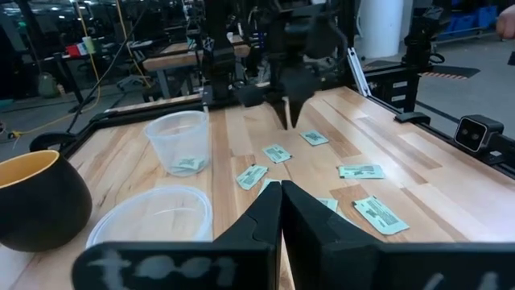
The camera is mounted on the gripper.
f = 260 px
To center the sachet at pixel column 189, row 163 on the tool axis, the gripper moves 13 cm to the left and 12 cm down.
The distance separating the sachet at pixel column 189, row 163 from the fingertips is 35 cm.
